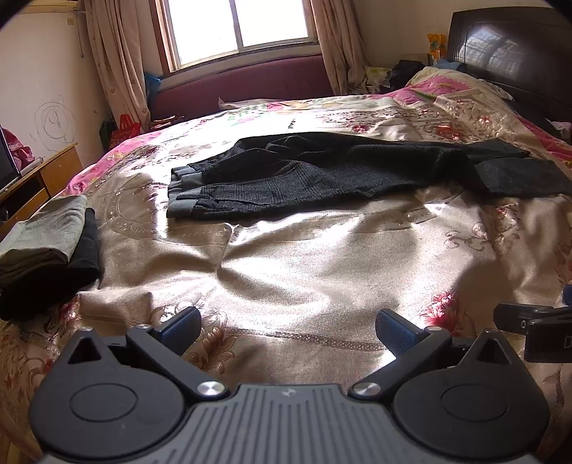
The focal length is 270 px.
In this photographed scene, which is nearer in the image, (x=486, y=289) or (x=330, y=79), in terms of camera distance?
(x=486, y=289)

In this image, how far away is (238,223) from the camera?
0.330 m

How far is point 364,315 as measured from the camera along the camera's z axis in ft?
0.641

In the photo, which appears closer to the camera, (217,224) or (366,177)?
(217,224)

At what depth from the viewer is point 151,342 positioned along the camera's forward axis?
7.9 centimetres

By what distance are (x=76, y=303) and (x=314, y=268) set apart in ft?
0.954

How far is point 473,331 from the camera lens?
6.76 inches

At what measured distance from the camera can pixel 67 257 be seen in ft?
0.908

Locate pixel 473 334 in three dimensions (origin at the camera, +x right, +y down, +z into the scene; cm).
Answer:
(15.0, 7.1, 17.0)

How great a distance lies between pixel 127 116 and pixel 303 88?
1594 millimetres

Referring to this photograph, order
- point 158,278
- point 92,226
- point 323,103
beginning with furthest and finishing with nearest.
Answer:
point 323,103, point 92,226, point 158,278

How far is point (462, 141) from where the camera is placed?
573 mm

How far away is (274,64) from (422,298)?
2.307 metres

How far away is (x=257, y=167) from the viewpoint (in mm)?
481

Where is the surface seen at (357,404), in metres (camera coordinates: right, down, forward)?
(0.016, 0.037, 0.053)

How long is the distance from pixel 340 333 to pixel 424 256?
126 mm

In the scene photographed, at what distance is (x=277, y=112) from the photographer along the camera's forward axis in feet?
3.283

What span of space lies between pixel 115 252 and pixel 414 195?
44.8 centimetres

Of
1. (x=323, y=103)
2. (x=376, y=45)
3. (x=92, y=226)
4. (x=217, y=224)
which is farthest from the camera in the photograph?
(x=376, y=45)

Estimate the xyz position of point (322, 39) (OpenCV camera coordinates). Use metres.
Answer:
(0.277, -1.723, 1.685)

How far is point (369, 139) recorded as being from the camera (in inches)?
18.67

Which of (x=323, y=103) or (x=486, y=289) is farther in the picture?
(x=323, y=103)

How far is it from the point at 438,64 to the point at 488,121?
0.860m
